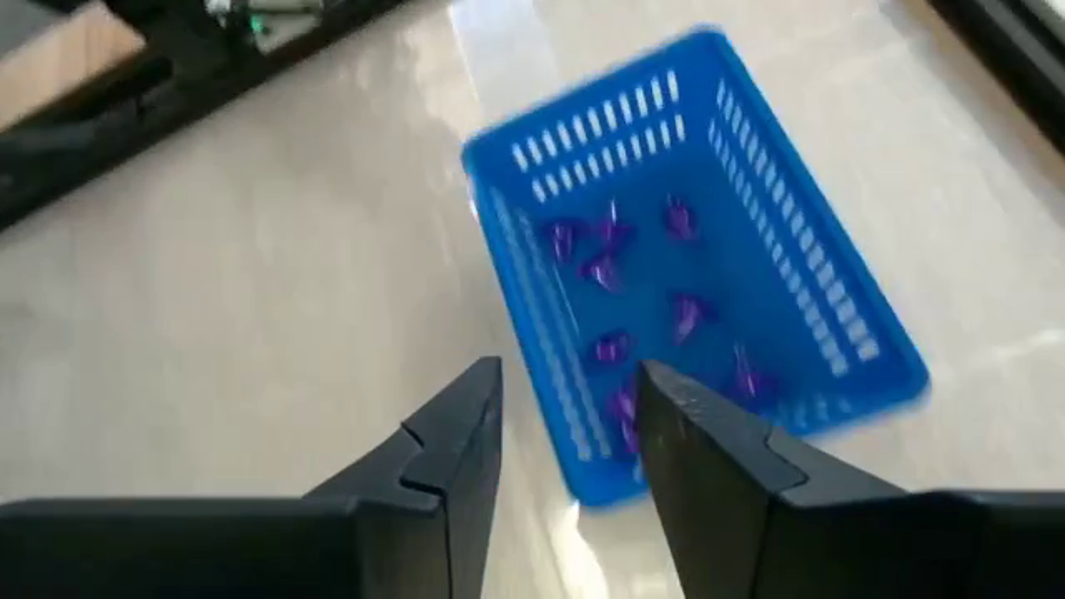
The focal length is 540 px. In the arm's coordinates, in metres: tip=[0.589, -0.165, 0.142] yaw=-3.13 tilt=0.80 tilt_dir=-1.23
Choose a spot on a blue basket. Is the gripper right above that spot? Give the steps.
Blue basket: pixel (699, 250)
Where the gripper would land: (656, 454)
Error right in the picture ≈ 0.028 m
Error up in the picture ≈ 0.087 m
Picture right, in the arm's axes = (cos(yaw), sin(yaw)) = (cos(-3.13), sin(-3.13)) = (-1.000, -0.012)
Picture up, in the arm's axes = (-sin(yaw), cos(yaw)) = (0.012, -1.000)
Move = error right * picture right + error up * picture up = 0.028 * (-1.000, -0.012) + 0.087 * (0.012, -1.000) = (-0.027, -0.087) m
Target = tip + move = (0.589, -0.165) + (-0.027, -0.087) = (0.562, -0.252) m
Length of the move = sqrt((-0.027)^2 + (-0.087)^2) = 0.091 m
Lined up (within 0.02 m)? 0.091 >= 0.02, so no
